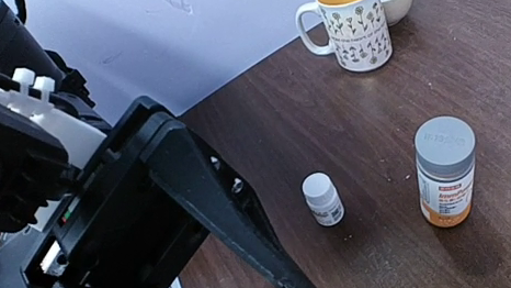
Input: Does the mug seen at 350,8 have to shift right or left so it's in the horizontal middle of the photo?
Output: left
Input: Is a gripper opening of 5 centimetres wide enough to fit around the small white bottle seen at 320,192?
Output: Yes.
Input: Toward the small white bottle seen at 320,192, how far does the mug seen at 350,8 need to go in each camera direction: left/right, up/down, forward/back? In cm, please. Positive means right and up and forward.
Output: (-6.1, -22.7, -7.4)
